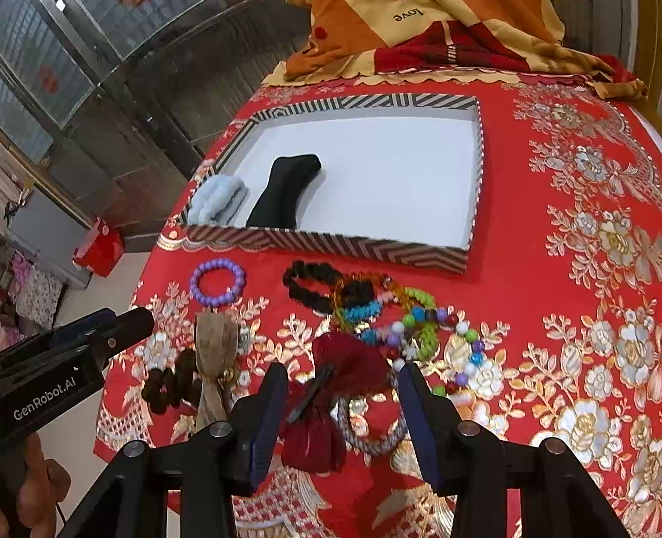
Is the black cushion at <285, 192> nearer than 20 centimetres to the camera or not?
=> No
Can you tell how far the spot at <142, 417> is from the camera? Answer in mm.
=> 256 millimetres
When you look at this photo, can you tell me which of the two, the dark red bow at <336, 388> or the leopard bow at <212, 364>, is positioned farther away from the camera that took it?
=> The leopard bow
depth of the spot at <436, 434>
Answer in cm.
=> 7.4 centimetres
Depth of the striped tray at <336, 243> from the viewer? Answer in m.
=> 0.249 metres
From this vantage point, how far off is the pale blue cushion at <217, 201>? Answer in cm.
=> 32.9 centimetres
